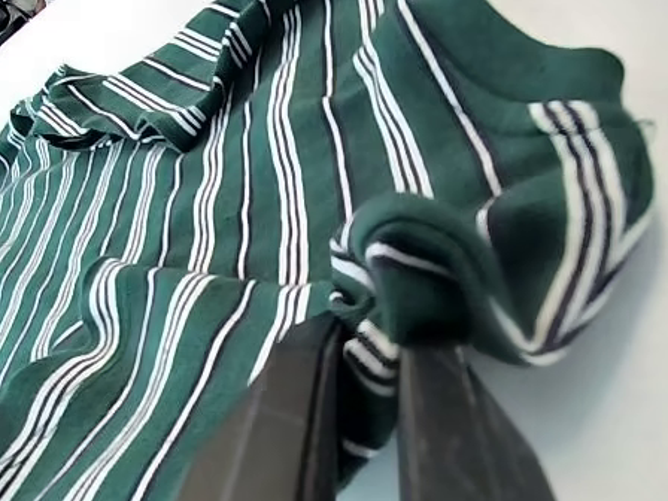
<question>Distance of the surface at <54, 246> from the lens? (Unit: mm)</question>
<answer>260</answer>
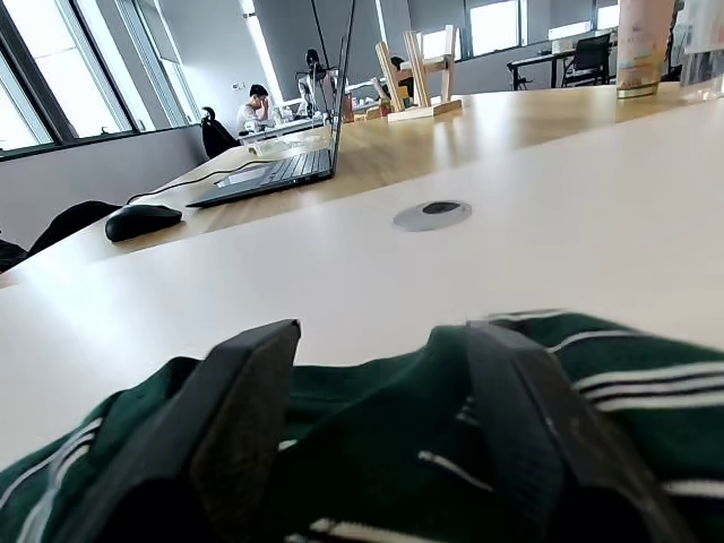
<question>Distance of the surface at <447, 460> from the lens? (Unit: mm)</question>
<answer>91</answer>
